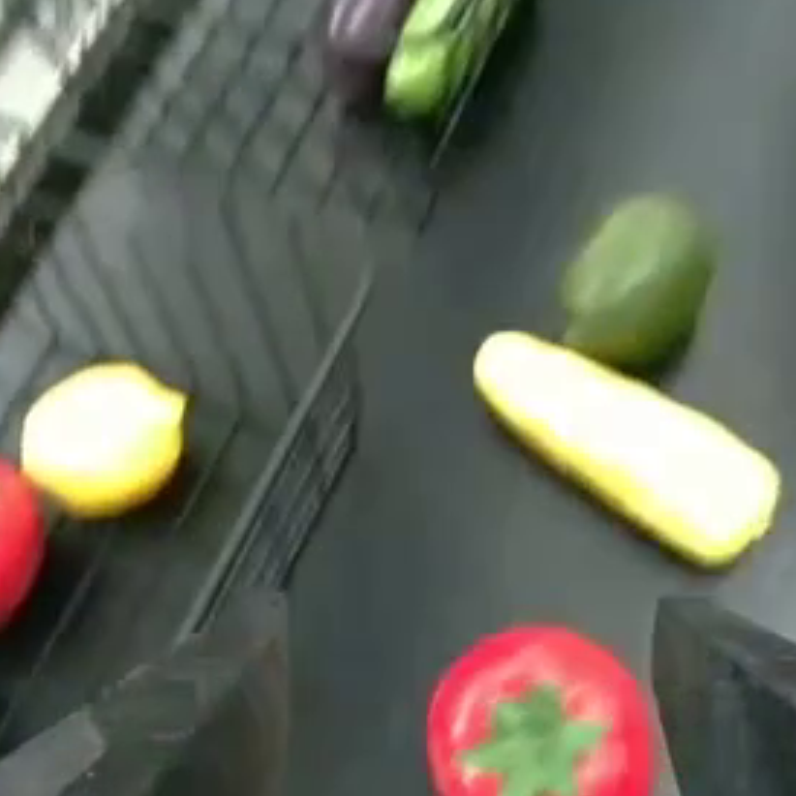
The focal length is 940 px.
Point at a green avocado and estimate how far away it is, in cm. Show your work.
Position in the image: (643, 271)
Endpoints: (599, 361), (678, 202)
Size in the image = √((678 − 599)² + (361 − 202)²) = 178 px
Actual size ≈ 6.6 cm
Depth = focal length × actual size ÷ size in the image = 940 × 6.6 ÷ 178 = 34.9 cm
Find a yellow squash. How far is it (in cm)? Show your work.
Position in the image: (649, 454)
Endpoints: (482, 344), (763, 531)
Size in the image = √((763 − 482)² + (531 − 344)²) = 338 px
Actual size ≈ 12.2 cm
Depth = focal length × actual size ÷ size in the image = 940 × 12.2 ÷ 338 = 33.9 cm
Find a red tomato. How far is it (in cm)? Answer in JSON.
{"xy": [538, 719], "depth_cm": 26.6}
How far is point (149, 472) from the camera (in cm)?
35.7
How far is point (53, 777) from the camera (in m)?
0.064
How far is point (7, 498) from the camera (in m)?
0.343
